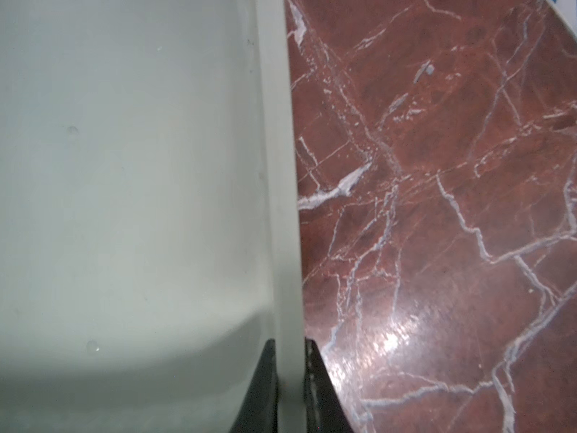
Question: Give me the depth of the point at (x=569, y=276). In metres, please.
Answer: approximately 0.134 m

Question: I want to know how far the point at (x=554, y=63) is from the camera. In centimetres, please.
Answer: approximately 13.1 cm

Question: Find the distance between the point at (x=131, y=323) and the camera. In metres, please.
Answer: approximately 0.141 m

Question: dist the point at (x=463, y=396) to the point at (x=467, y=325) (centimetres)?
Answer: approximately 3.8 cm

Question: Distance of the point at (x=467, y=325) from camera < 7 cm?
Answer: nope

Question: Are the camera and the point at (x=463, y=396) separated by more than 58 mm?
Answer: yep

